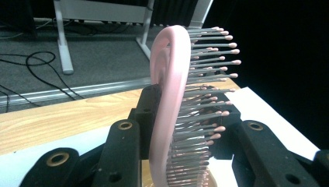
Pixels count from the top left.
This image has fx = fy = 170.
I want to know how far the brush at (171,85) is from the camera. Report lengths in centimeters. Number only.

6.5

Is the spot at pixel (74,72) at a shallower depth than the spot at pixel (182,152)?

no

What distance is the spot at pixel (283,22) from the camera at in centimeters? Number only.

89.3

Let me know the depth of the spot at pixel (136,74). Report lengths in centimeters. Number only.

144.0

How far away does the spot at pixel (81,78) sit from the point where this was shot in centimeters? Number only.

124.2

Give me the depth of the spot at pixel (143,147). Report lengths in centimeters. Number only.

8.2

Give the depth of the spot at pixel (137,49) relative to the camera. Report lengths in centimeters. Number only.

172.5

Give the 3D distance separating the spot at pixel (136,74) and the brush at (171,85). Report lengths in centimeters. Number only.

140.5

